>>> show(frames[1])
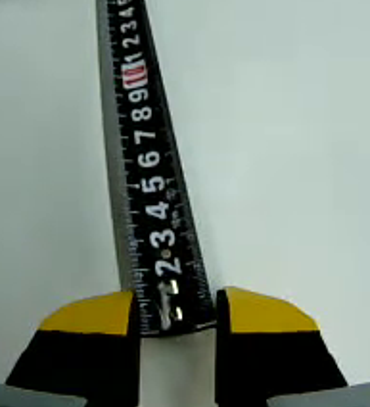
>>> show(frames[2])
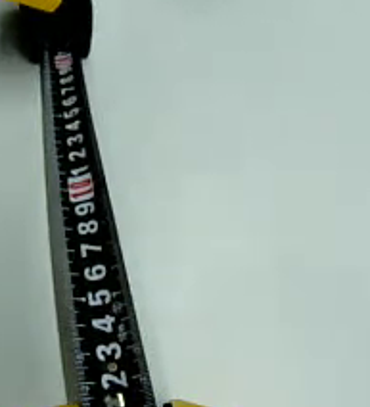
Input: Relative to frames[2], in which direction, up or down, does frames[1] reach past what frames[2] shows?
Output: down
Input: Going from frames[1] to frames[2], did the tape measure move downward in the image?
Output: yes
